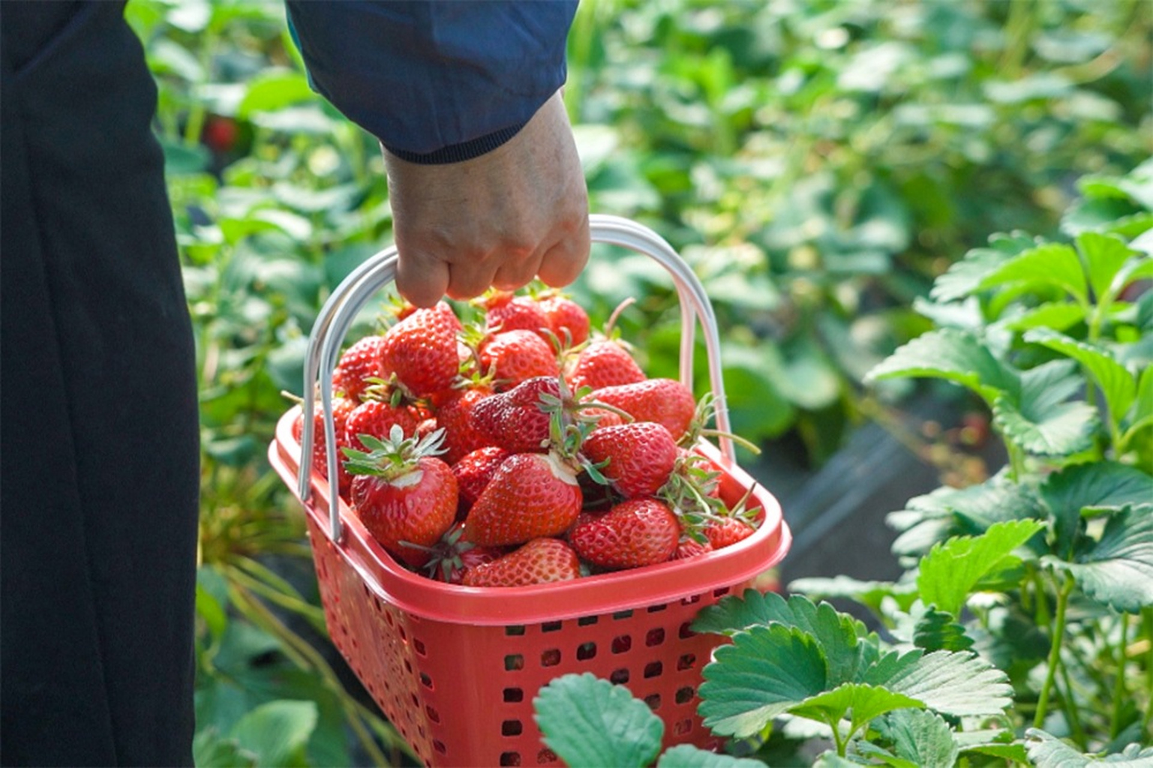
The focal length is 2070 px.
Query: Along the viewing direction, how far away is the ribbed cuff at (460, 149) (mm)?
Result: 880
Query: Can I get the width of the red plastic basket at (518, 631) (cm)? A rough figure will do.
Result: 20
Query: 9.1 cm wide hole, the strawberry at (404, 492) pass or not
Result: yes
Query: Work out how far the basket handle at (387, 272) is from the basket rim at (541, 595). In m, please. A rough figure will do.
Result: 0.17
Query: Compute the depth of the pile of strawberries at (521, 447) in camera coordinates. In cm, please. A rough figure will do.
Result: 97
